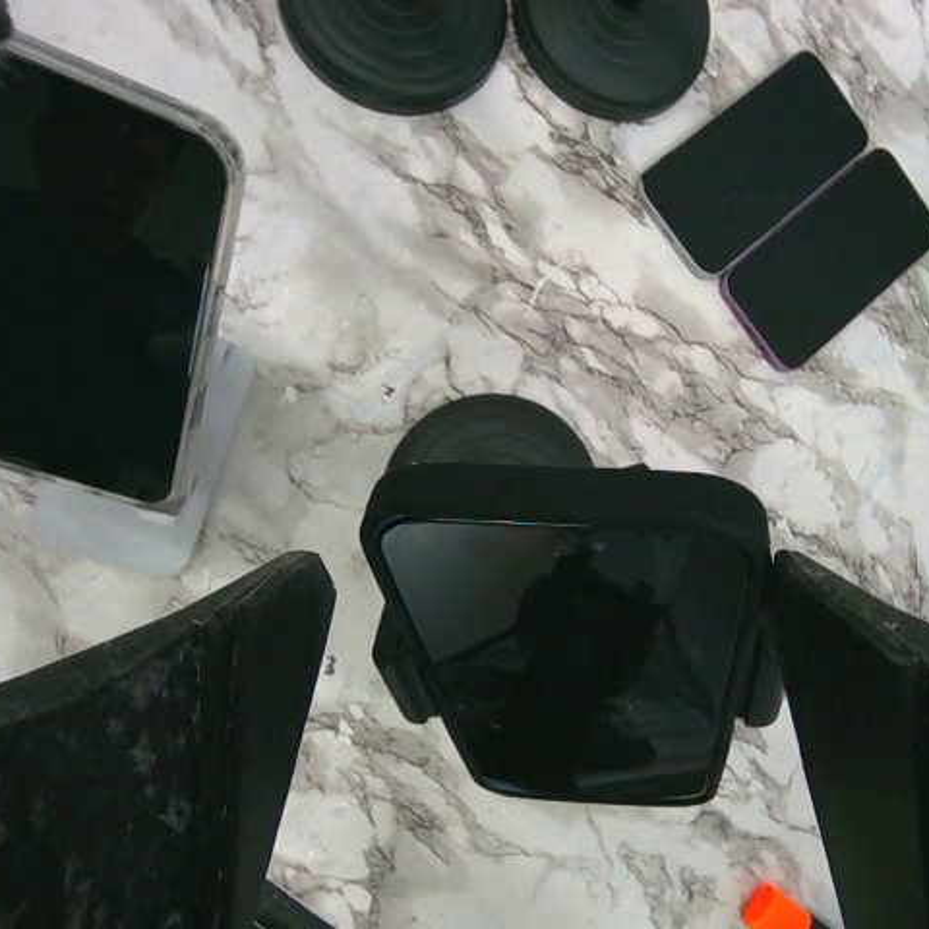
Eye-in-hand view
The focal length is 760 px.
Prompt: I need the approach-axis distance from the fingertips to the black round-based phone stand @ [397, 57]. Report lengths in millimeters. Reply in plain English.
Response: Counting only the direction the gripper points, the black round-based phone stand @ [397, 57] is ahead of the jaw tips by 307 mm.

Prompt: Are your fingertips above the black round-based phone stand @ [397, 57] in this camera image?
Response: No.

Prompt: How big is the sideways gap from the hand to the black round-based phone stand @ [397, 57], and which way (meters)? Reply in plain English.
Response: For the fingers to line up with the black round-based phone stand @ [397, 57], the hand should shift 0.077 m left.

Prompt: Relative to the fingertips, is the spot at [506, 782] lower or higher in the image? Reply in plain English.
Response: In the image, the spot at [506, 782] appears lower than the fingertips.

